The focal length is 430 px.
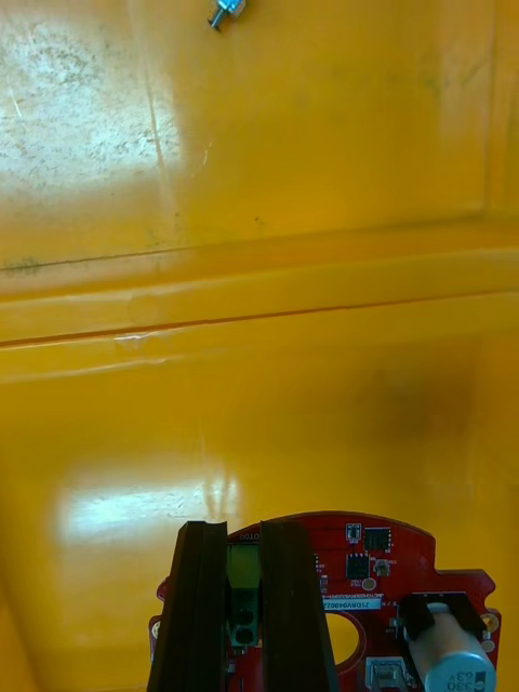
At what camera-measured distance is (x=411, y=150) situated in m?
0.19

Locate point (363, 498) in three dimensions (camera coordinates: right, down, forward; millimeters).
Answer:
(68, 97, 251)

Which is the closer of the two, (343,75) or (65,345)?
(65,345)

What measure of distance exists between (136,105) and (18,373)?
126 mm

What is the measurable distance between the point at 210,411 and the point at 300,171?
131mm

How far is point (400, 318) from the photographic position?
0.15 meters

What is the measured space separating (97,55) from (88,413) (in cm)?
17.4

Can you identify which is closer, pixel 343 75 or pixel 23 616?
pixel 343 75

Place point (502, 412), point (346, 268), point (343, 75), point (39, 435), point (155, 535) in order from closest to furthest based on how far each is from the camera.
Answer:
point (346, 268)
point (343, 75)
point (502, 412)
point (39, 435)
point (155, 535)

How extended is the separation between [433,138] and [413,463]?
17.2cm

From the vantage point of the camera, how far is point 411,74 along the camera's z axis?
18.4 centimetres

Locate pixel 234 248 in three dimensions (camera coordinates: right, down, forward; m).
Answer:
(-0.007, -0.042, 0.203)

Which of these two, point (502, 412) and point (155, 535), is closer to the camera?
point (502, 412)

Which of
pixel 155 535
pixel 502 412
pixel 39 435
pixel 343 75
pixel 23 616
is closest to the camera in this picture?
pixel 343 75

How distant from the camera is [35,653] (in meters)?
0.29

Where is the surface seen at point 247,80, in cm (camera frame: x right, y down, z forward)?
(-0.1, -11.2, 18.5)

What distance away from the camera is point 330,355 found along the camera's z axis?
0.731ft

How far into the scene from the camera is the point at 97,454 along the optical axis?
243mm

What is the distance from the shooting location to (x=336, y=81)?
18.5 cm

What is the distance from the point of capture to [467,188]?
0.20m

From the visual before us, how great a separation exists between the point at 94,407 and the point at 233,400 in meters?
0.08

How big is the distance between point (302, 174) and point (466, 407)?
15.3 cm

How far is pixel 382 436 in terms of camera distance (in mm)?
238
